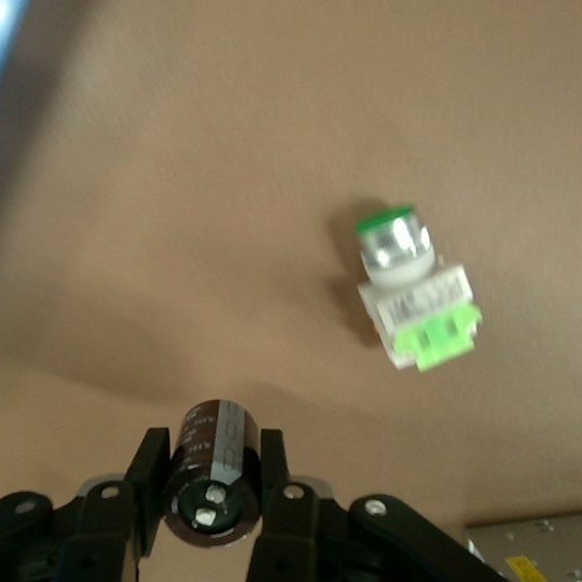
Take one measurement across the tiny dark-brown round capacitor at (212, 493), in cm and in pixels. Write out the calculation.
Actual size ≈ 4.9 cm
Endpoints: (212, 400), (212, 546)
Apparent size = 546 − 400 = 146 px
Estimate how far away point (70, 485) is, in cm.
23.3
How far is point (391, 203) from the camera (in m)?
0.202
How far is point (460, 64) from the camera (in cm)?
18.8
